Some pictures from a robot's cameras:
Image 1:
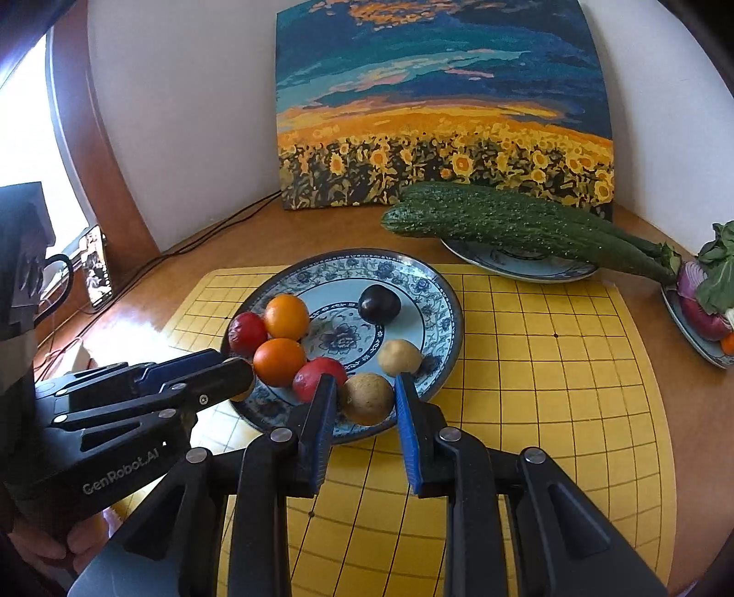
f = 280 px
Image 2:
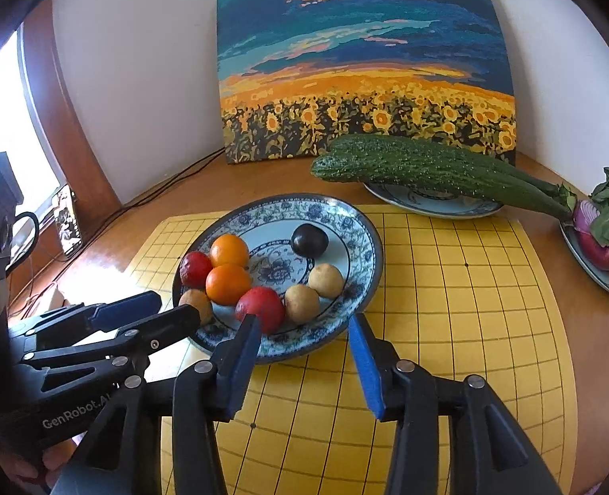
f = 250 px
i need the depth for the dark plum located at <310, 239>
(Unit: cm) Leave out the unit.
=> 18.9
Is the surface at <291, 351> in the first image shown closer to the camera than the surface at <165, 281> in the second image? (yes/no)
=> Yes.
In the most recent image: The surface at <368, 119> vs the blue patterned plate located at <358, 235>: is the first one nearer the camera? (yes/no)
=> No.
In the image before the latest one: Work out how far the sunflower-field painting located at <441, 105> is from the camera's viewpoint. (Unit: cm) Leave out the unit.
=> 28.2
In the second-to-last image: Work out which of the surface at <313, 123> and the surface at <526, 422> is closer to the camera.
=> surface at <526, 422>
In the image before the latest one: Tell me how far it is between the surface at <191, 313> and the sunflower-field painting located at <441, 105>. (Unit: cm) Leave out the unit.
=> 38.9
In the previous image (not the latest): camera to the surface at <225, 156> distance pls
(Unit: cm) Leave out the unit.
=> 41.0
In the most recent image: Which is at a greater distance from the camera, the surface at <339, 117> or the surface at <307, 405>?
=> surface at <339, 117>
